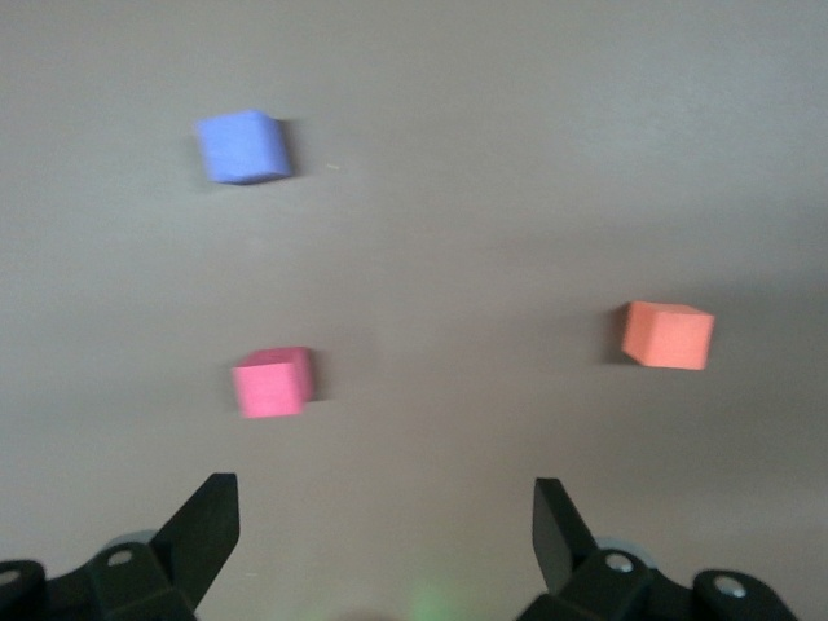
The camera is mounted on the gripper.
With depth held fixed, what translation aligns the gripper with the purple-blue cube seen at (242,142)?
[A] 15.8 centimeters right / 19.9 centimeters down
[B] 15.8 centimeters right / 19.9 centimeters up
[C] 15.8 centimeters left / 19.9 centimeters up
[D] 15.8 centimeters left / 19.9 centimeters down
C
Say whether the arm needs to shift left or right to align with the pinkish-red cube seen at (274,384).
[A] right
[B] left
B
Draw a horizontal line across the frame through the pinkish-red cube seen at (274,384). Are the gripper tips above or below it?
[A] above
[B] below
B
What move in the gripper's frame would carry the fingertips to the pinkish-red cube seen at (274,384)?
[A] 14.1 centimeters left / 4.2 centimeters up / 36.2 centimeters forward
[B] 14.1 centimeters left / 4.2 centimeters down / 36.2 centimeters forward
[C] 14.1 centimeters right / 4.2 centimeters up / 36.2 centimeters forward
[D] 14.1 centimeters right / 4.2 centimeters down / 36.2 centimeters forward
B
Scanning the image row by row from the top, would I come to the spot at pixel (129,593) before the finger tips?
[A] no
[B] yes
A
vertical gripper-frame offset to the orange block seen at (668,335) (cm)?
1.1 centimeters up
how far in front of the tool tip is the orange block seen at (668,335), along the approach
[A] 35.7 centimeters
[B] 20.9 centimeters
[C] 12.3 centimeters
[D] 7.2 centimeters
A
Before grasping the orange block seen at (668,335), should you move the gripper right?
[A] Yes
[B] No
A
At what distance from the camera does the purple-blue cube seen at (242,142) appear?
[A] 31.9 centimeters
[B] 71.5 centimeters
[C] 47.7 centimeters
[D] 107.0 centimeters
C
